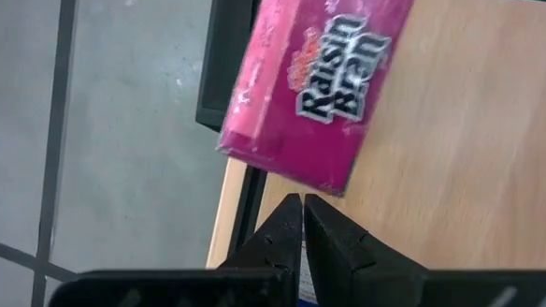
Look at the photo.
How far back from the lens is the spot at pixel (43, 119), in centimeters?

131.2 centimeters

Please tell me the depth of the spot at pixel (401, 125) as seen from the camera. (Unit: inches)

7.7 inches

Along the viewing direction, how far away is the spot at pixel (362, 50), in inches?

3.2 inches

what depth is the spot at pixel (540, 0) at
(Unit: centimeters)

17.3 centimeters

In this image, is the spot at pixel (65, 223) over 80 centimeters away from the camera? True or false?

true

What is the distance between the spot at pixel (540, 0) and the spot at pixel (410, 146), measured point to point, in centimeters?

10.9 centimeters

